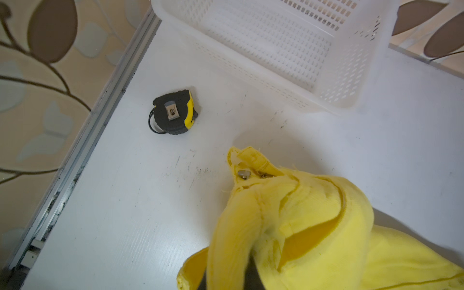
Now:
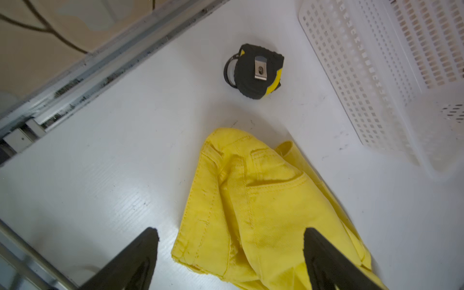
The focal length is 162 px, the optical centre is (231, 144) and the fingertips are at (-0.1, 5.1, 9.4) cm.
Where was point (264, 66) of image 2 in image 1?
[174, 107]
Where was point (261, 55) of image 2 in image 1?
[168, 100]
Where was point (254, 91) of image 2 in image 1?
[177, 129]
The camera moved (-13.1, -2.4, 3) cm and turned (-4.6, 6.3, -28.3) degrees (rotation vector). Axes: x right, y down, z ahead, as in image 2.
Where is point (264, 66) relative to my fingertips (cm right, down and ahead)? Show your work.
Same point in image 1: (174, 107)
Lens distortion: small
Corrected for the turn = (174, 107) rotated by (4.6, -6.3, 28.3) degrees = (182, 63)
Shift in x = 182 - 264 = -82 px
Pixels from centre = 182 - 231 = -49 px
Depth = (focal length * move right - pixels from centre * move ahead) / shift = (162 * (-13.1) - (-49) * 3) / (-82) = (-2122.2 - (-147)) / (-82) = -1975.2 / (-82) = 24.1 cm
Right of the camera ≈ 4.9 cm
Down from the camera ≈ -10.8 cm
From the fingertips = (right, down, depth) - fingertips = (4.9, -10.8, 24.1) - (-0.1, 5.1, 9.4) = (5.0, -15.9, 14.7) cm
Between the fingers? no
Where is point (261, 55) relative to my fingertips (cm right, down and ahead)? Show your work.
Same point in image 1: (168, 100)
Lens distortion: small
Corrected for the turn = (168, 100) rotated by (4.6, -6.3, 28.3) degrees = (179, 53)
Shift in x = 179 - 261 = -82 px
Pixels from centre = 179 - 231 = -52 px
Depth = (focal length * move right - pixels from centre * move ahead) / shift = (162 * (-13.1) - (-52) * 3) / (-82) = (-2122.2 - (-156)) / (-82) = -1966.2 / (-82) = 24.0 cm
Right of the camera ≈ 4.4 cm
Down from the camera ≈ -12.4 cm
From the fingertips = (right, down, depth) - fingertips = (4.4, -12.4, 24.0) - (-0.1, 5.1, 9.4) = (4.5, -17.5, 14.6) cm
Between the fingers? no
